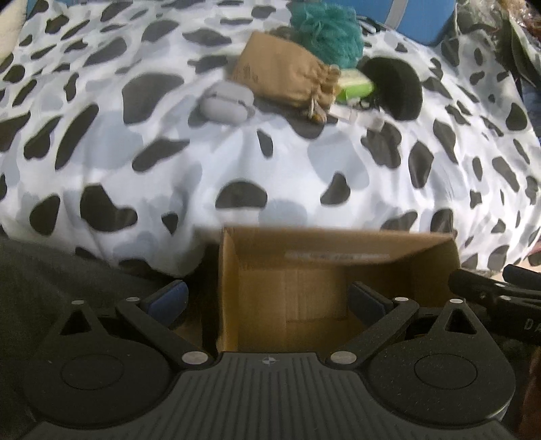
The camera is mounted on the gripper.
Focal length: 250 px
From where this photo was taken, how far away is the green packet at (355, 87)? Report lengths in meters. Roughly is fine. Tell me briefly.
About 0.30 meters from the camera.
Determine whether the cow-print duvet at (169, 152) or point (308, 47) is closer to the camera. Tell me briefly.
Should be the cow-print duvet at (169, 152).
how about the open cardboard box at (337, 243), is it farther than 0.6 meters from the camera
No
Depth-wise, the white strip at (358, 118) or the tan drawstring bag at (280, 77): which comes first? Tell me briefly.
Should be the tan drawstring bag.
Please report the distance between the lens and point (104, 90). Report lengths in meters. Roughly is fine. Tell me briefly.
About 0.24 meters.
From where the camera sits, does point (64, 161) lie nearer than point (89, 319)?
No
